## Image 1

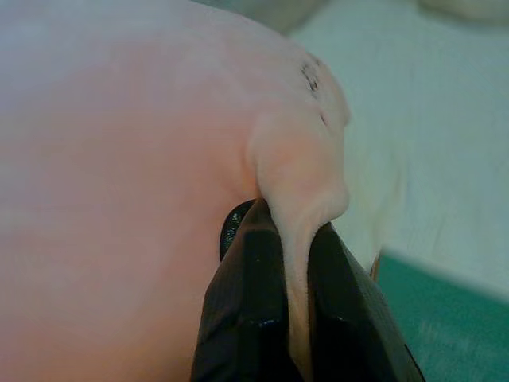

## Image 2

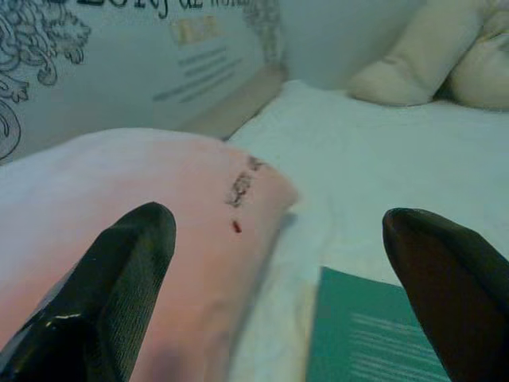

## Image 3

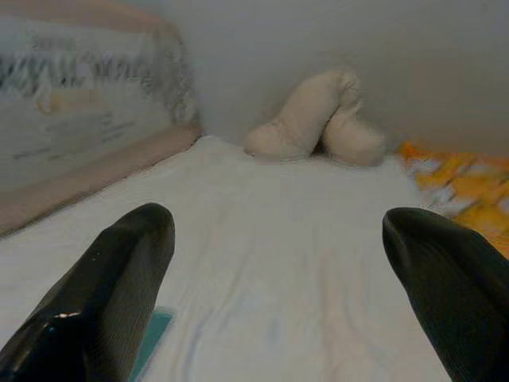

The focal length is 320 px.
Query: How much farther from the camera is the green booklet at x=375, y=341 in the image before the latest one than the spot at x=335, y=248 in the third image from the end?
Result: 7.5 in.
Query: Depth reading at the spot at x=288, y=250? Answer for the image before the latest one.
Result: Around 14.6 in.
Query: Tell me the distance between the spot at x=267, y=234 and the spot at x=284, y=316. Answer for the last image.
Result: Around 7.6 in.
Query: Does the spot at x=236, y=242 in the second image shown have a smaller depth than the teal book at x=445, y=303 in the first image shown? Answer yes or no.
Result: No.
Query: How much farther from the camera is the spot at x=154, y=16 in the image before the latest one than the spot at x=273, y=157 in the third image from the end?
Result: 16.3 in.
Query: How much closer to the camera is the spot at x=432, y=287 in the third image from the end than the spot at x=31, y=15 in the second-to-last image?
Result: 4.3 in.
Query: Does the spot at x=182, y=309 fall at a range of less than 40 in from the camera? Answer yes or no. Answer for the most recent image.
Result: Yes.
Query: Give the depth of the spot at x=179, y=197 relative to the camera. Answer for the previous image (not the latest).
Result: Around 9.8 in.
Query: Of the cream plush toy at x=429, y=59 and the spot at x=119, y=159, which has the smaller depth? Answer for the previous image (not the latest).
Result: The spot at x=119, y=159.
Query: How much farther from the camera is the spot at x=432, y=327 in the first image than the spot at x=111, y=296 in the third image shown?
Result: 5.4 in.
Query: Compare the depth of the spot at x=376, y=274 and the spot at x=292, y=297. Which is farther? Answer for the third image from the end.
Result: The spot at x=376, y=274.
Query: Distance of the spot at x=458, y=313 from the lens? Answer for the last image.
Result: Around 2.7 in.
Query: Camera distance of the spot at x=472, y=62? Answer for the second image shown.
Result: Around 34.0 in.
